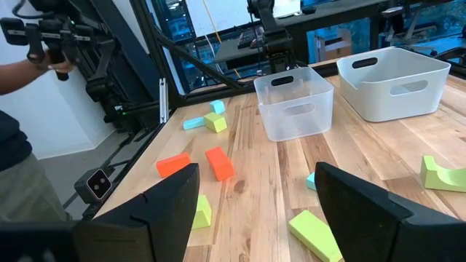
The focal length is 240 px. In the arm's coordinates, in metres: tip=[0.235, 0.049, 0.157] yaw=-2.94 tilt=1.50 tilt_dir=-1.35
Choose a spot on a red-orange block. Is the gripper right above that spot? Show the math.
Red-orange block: pixel (219, 161)
Where the gripper would land: below the image
Gap right in the image: about -0.078 m
Gap up in the image: about 0.252 m
Image right, in the arm's axes = (cos(yaw), sin(yaw)) = (cos(-2.94), sin(-2.94)) = (-0.980, -0.200)
Image up, in the arm's axes = (-sin(yaw), cos(yaw)) = (0.200, -0.980)
Move = gap right * image right + gap up * image up = -0.078 * (-0.980, -0.200) + 0.252 * (0.200, -0.980) = (0.127, -0.231) m
New position = tip + move = (0.235, 0.049) + (0.127, -0.231) = (0.362, -0.182) m
Distance to move = sqrt(0.127^2 + (-0.231)^2) = 0.264 m
Lined up (within 0.02 m)? 0.264 >= 0.02, so no
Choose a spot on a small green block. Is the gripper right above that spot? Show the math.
Small green block: pixel (202, 217)
Where the gripper would land: below the image
Gap right in the image: about -0.097 m
Gap up in the image: about 0.143 m
Image right, in the arm's axes = (cos(yaw), sin(yaw)) = (cos(-2.94), sin(-2.94)) = (-0.980, -0.200)
Image up, in the arm's axes = (-sin(yaw), cos(yaw)) = (0.200, -0.980)
Move = gap right * image right + gap up * image up = -0.097 * (-0.980, -0.200) + 0.143 * (0.200, -0.980) = (0.124, -0.121) m
New position = tip + move = (0.235, 0.049) + (0.124, -0.121) = (0.359, -0.072) m
Distance to move = sqrt(0.124^2 + (-0.121)^2) = 0.173 m
Lined up (within 0.02 m)? 0.173 >= 0.02, so no
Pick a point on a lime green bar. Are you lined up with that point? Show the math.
Lime green bar: pixel (309, 229)
Where the gripper would land: below the image
Gap right in the image: about 0.032 m
Gap up in the image: about 0.100 m
Image right, in the arm's axes = (cos(yaw), sin(yaw)) = (cos(-2.94), sin(-2.94)) = (-0.980, -0.200)
Image up, in the arm's axes = (-sin(yaw), cos(yaw)) = (0.200, -0.980)
Move = gap right * image right + gap up * image up = 0.032 * (-0.980, -0.200) + 0.100 * (0.200, -0.980) = (-0.011, -0.104) m
New position = tip + move = (0.235, 0.049) + (-0.011, -0.104) = (0.224, -0.055) m
Distance to move = sqrt((-0.011)^2 + (-0.104)^2) = 0.105 m
Lined up (within 0.02 m)? 0.105 >= 0.02, so no
